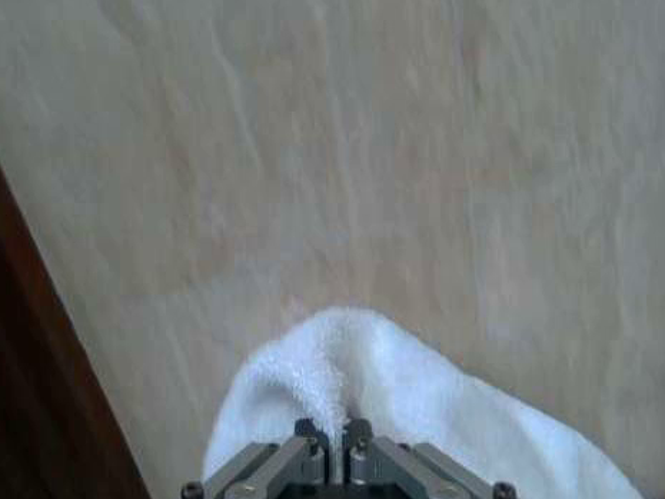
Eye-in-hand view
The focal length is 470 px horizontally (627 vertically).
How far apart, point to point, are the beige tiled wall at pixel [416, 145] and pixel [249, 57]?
9.0 cm.
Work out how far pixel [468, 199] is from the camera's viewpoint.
25.0 cm.
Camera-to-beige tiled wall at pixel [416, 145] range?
24.1 cm.
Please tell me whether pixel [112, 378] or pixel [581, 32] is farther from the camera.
Pixel [112, 378].
